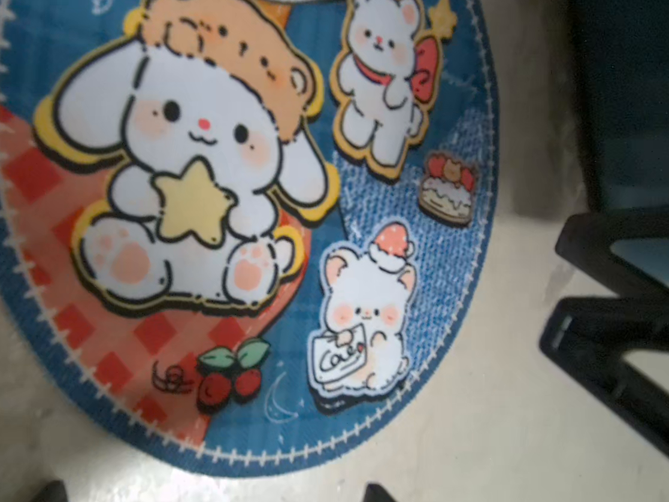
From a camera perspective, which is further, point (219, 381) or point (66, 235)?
point (219, 381)

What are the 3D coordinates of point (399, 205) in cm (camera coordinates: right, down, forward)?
(1.9, -1.3, 13.9)

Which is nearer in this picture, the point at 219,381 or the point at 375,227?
the point at 219,381

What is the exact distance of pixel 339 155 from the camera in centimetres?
12.1

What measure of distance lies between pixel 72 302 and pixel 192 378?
0.113 ft

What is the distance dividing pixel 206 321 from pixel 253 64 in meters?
0.061

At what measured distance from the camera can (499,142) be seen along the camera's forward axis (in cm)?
17.3

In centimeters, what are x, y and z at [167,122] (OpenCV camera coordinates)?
(-3.8, -2.7, 8.6)

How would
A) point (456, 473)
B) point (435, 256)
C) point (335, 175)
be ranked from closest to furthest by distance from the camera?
point (335, 175), point (435, 256), point (456, 473)

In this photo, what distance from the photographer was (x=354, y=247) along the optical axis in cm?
12.8

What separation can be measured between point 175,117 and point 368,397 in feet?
0.328

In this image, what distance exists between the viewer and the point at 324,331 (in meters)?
0.122

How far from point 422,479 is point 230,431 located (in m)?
0.090

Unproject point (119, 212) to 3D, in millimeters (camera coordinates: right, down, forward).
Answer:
(-47, -8, 80)

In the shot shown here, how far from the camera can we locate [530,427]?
209mm

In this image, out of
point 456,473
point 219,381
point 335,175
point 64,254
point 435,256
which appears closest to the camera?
point 64,254

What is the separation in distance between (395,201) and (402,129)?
0.069 feet

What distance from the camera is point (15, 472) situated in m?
0.068

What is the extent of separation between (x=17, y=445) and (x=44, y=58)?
0.074m

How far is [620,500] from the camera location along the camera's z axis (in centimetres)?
28.7

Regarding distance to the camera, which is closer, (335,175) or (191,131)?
(191,131)

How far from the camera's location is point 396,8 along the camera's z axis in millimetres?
133

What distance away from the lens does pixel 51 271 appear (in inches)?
2.80
